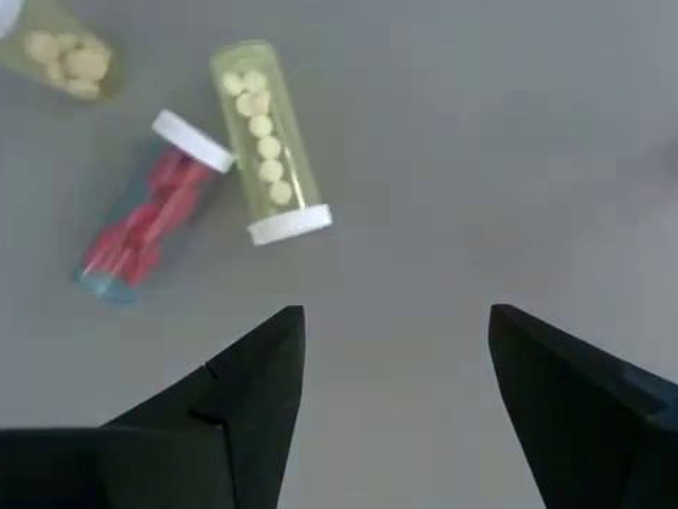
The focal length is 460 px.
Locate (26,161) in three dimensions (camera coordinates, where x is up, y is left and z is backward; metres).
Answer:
(0.033, 0.110, -0.166)

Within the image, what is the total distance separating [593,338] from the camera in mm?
167

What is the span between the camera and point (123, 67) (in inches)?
6.47

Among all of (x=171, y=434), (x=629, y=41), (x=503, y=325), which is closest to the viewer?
(x=171, y=434)

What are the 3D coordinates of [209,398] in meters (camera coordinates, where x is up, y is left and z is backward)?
(-0.020, 0.018, -0.066)

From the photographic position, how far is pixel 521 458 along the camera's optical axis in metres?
0.169

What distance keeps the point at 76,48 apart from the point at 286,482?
162mm

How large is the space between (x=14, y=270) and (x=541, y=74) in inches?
7.97

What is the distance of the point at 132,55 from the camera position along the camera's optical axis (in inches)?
6.47

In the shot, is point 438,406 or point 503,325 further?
point 438,406

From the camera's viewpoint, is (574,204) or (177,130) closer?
(177,130)

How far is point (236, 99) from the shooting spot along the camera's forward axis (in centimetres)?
15.6

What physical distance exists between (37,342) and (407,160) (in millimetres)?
148

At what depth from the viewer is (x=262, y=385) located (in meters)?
0.074

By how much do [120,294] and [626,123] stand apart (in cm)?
19.2

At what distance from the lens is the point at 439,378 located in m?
0.168

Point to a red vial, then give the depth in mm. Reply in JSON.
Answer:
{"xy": [141, 219], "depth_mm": 153}

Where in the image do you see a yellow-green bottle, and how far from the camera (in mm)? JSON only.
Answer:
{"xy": [269, 142], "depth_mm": 156}

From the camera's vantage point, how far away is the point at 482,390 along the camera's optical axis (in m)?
0.168
